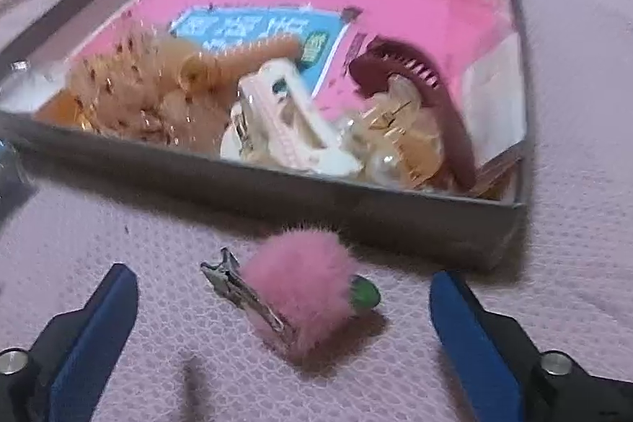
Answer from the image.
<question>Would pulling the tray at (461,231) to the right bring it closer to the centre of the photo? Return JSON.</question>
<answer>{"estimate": "no"}</answer>
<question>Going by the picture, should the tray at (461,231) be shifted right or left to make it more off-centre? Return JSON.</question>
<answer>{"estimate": "right"}</answer>
